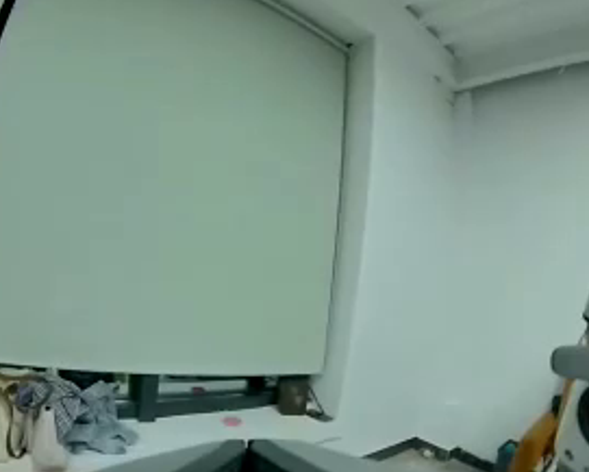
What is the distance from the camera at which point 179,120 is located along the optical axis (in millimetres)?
1297

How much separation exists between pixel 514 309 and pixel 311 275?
1404mm

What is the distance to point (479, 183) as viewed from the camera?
7.499 ft

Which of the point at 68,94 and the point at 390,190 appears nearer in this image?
the point at 68,94

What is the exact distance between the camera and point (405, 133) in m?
1.95

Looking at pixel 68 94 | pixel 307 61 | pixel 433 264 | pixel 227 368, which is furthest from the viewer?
pixel 433 264

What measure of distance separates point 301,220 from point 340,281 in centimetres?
37.9

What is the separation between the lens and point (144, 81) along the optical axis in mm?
1210

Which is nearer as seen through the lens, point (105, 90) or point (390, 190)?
point (105, 90)

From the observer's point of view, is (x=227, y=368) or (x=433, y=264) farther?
(x=433, y=264)

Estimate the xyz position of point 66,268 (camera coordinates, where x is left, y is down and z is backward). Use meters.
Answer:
(0.831, 0.108, -1.014)

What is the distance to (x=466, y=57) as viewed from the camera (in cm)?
227.0

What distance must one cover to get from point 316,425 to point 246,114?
156.6 cm

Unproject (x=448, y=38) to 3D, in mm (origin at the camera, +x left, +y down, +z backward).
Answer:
(-1120, -1398, -2128)

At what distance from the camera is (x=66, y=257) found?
1016mm

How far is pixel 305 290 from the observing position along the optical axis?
1669mm

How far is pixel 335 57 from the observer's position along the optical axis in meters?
1.87

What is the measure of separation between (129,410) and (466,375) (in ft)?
6.93

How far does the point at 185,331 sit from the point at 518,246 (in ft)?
6.92

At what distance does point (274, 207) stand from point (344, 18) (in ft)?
3.82

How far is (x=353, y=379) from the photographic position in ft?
5.26

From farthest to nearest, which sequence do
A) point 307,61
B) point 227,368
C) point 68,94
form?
point 307,61
point 227,368
point 68,94

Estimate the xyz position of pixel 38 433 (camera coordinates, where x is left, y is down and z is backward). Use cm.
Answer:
(74.6, 58.6, -68.0)
